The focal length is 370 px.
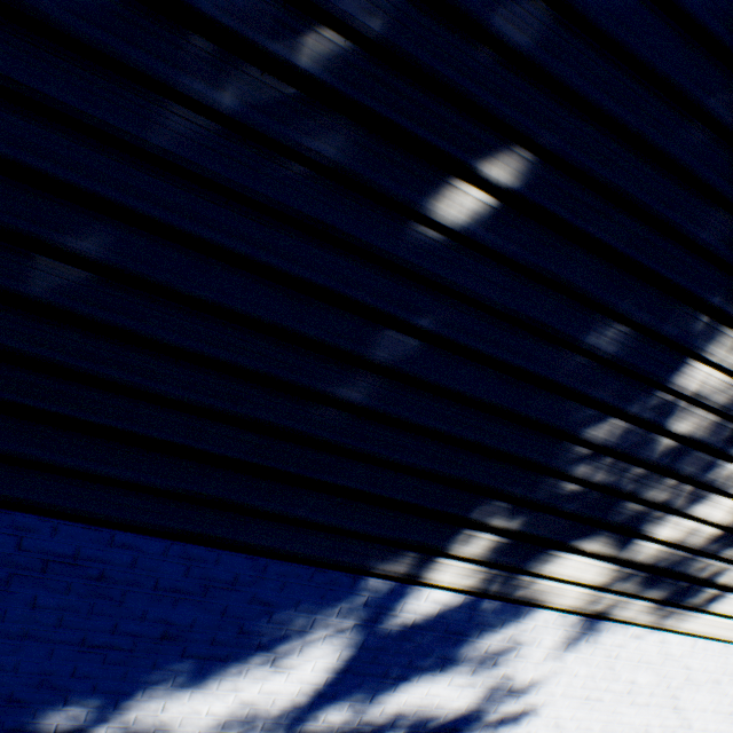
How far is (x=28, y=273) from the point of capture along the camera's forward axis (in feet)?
3.29

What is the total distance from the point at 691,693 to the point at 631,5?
11.6 feet

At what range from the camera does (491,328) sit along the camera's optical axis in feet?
4.25

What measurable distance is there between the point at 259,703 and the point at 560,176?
2.44m

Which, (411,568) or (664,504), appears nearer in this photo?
(411,568)

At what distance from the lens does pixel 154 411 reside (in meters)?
1.17

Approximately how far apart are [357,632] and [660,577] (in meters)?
1.57

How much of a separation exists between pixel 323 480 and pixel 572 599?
1.45 m

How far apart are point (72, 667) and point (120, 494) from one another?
80 centimetres

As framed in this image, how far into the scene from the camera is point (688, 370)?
1508 mm

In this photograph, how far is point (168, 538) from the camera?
1.32 m

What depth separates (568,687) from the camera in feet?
6.64

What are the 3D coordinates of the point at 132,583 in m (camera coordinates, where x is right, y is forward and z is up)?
(-0.86, 1.35, -0.80)

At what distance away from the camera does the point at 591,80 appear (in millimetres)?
1109

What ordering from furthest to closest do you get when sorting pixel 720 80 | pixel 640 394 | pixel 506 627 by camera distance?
pixel 506 627 → pixel 640 394 → pixel 720 80

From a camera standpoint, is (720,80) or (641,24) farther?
(720,80)

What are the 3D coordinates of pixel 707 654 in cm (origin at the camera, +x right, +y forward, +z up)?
(202, 217, -171)

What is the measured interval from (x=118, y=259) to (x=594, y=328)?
5.24 feet

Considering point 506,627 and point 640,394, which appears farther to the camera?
point 506,627

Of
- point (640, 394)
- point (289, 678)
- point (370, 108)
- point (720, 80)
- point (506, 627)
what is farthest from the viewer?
point (506, 627)

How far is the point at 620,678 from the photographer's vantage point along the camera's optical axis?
2.09m

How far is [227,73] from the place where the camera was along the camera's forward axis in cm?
95

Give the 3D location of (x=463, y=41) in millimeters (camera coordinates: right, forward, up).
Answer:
(269, 1021, 904)
